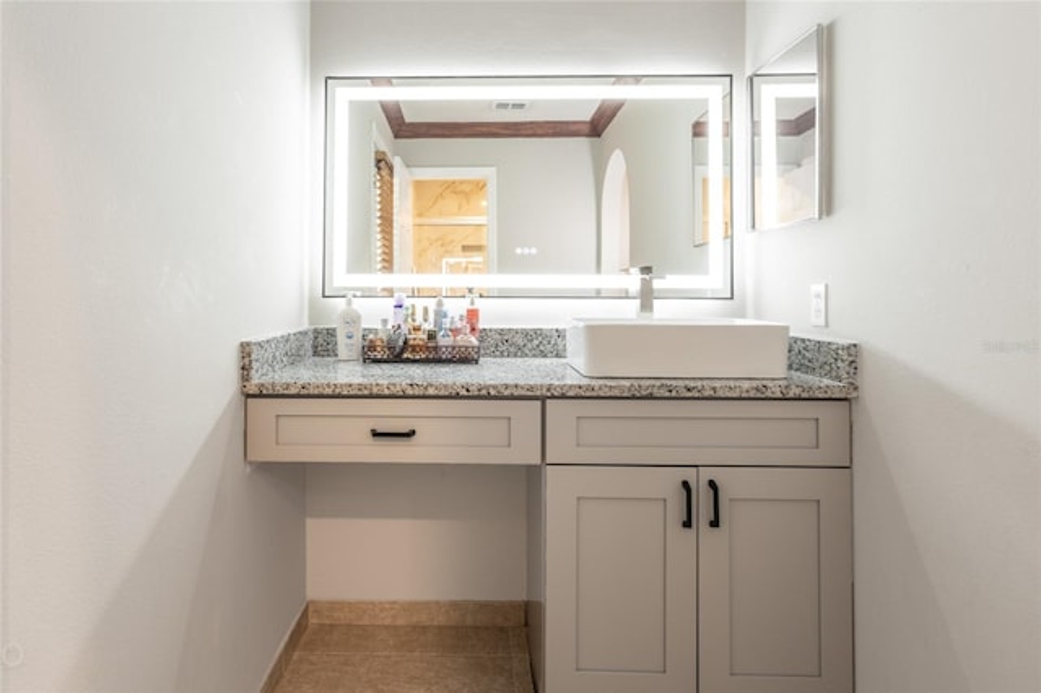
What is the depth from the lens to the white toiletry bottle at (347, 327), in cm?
199.1
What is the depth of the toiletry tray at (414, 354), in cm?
196.0
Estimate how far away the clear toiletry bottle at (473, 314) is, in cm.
205.7
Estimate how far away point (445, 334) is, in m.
1.970
